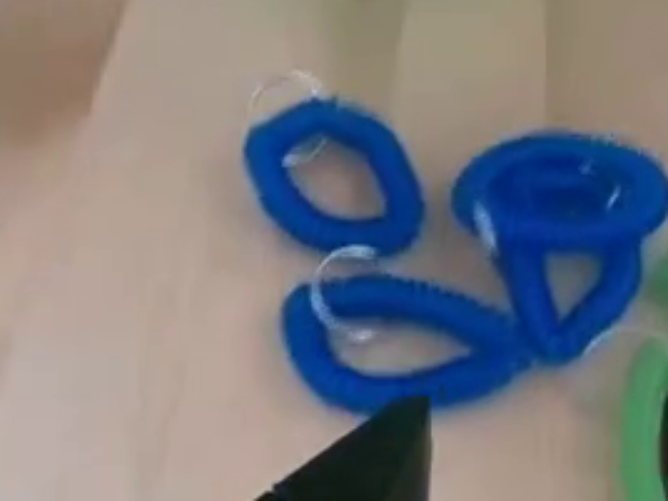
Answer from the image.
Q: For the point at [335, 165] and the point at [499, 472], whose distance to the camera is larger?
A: The point at [335, 165] is the more distant one.
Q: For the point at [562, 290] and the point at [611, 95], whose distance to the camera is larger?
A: The point at [611, 95] is the more distant one.
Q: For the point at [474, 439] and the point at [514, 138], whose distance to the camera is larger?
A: The point at [514, 138] is the more distant one.
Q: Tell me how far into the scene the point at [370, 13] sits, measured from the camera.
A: Roughly 27.0 cm.
